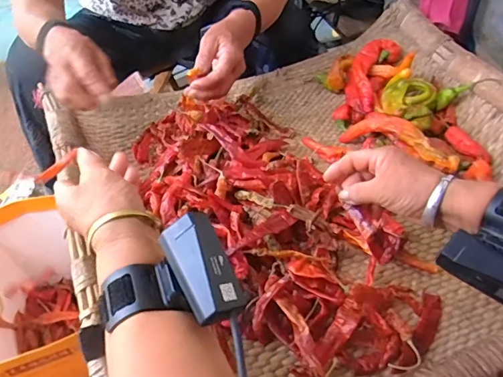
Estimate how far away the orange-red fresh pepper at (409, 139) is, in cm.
57.8
